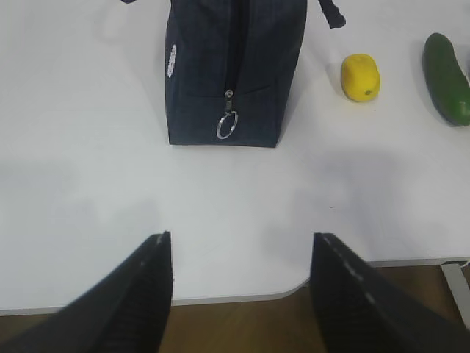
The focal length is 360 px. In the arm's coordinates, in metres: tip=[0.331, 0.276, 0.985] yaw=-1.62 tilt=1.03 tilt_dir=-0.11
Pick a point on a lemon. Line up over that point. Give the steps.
Lemon: pixel (360, 71)
Where the gripper would land: below the image
Gap right in the image ≈ 0.174 m
Gap up in the image ≈ 0.334 m
Image right, in the arm's axes = (cos(yaw), sin(yaw)) = (cos(-1.62), sin(-1.62)) = (-0.049, -0.999)
Image up, in the arm's axes = (-sin(yaw), cos(yaw)) = (0.999, -0.049)
Move = gap right × image right + gap up × image up = 0.174 × (-0.049, -0.999) + 0.334 × (0.999, -0.049) = (0.325, -0.190) m
New position = tip + move = (0.331, 0.276) + (0.325, -0.190) = (0.656, 0.086) m
Distance to move = √(0.325² + (-0.190)²) = 0.376 m
Lined up before moving (within 0.02 m)? 0.376 ≥ 0.02, so no
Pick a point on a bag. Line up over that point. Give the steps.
Bag: pixel (233, 49)
Where the gripper would land: below the image
Gap right in the image ≈ 0.001 m
Gap up in the image ≈ 0.218 m
Image right, in the arm's axes = (cos(yaw), sin(yaw)) = (cos(-1.62), sin(-1.62)) = (-0.049, -0.999)
Image up, in the arm's axes = (-sin(yaw), cos(yaw)) = (0.999, -0.049)
Move = gap right × image right + gap up × image up = 0.001 × (-0.049, -0.999) + 0.218 × (0.999, -0.049) = (0.218, -0.012) m
New position = tip + move = (0.331, 0.276) + (0.218, -0.012) = (0.549, 0.264) m
Distance to move = √(0.218² + (-0.012)²) = 0.218 m
Lined up before moving (within 0.02 m)? 0.218 ≥ 0.02, so no
